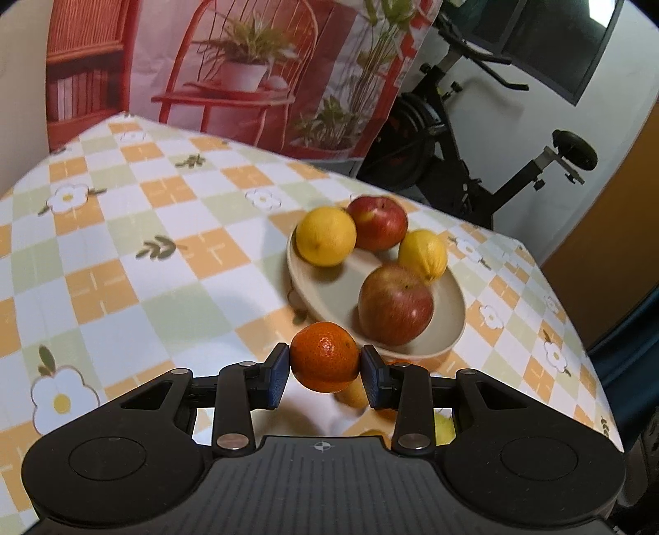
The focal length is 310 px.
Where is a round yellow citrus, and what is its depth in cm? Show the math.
Location: (325, 236)
Opposite edges: (303, 258), (348, 214)
Size in the image = sqrt((348 - 303)**2 + (258 - 214)**2) = 63 px
Physical size ~ 5.8 cm
Depth = focal length * physical size / size in the image = 310 * 5.8 / 63 = 28.5 cm
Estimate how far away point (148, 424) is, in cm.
6.0
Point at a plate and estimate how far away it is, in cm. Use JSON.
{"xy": [328, 290], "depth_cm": 28.5}
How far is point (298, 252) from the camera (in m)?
0.286
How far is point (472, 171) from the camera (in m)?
1.330
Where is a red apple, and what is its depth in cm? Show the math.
Location: (381, 219)
Opposite edges: (372, 196), (386, 249)
Size in the image = sqrt((386 - 372)**2 + (249 - 196)**2) = 55 px
Physical size ~ 5.8 cm
Depth = focal length * physical size / size in the image = 310 * 5.8 / 55 = 32.7 cm
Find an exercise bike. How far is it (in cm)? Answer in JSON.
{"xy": [401, 158], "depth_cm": 129.4}
